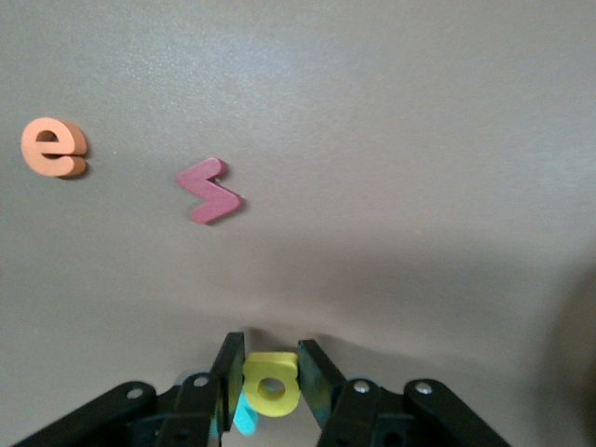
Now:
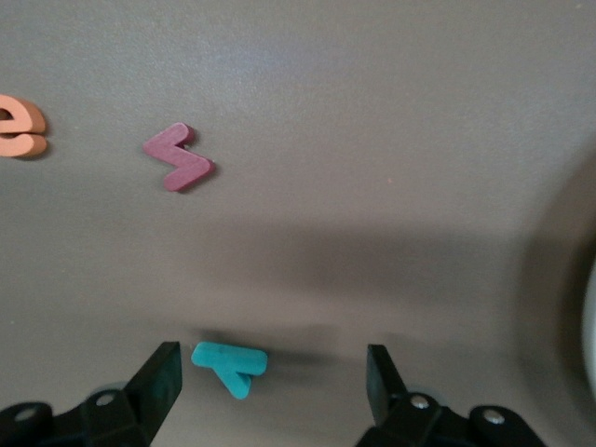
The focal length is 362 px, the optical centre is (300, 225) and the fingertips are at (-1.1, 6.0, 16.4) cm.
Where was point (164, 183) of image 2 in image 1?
[192, 215]
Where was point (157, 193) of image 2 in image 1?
[185, 222]
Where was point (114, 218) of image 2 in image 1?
[141, 242]
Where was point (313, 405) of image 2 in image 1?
out of view
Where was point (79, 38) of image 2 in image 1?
[127, 69]
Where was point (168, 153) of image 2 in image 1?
[199, 186]
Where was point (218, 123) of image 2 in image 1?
[251, 160]
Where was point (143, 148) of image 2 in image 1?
[176, 179]
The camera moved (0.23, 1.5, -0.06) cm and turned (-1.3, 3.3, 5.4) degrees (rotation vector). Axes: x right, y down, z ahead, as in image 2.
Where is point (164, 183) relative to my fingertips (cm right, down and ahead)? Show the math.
In image 1: (192, 215)
Lens distortion: small
Corrected for the turn = (192, 215) rotated by (1.3, -3.3, -5.4) degrees = (168, 218)
Shift in y = 218 - 183 = 35 px
Pixels from centre = 218 - 225 = -7 px
Depth = (focal length * move down - pixels from centre * move ahead) / shift = (362 * 1.5 - (-7) * (-0.06)) / 35 = (543 - 0.42) / 35 = 542.58 / 35 = 15.5 cm
Right of the camera = (x - centre x) * depth / focal length = (164 - 300) * 15.5 / 362 = -5.8 cm
Down from the camera = (y - centre y) * depth / focal length = (183 - 225) * 15.5 / 362 = -1.8 cm
From the fingertips = (right, down, depth) - fingertips = (-5.8, -1.8, 15.5) - (-1.1, 6.0, 16.4) = (-4.7, -7.8, -0.9) cm
Would the fingertips close on that exact spot? no
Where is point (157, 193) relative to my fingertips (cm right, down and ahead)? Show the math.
In image 1: (185, 222)
Lens distortion: small
Corrected for the turn = (185, 222) rotated by (1.3, -3.3, -5.4) degrees = (161, 226)
Shift in y = 226 - 193 = 33 px
Pixels from centre = 226 - 225 = 1 px
Depth = (focal length * move down - pixels from centre * move ahead) / shift = (362 * 1.5 - 1 * (-0.06)) / 33 = (543 - (-0.06)) / 33 = 543.06 / 33 = 16.5 cm
Right of the camera = (x - centre x) * depth / focal length = (157 - 300) * 16.5 / 362 = -6.5 cm
Down from the camera = (y - centre y) * depth / focal length = (193 - 225) * 16.5 / 362 = -1.5 cm
From the fingertips = (right, down, depth) - fingertips = (-6.5, -1.5, 16.5) - (-1.1, 6.0, 16.4) = (-5.4, -7.5, 0.1) cm
Would the fingertips close on that exact spot? no
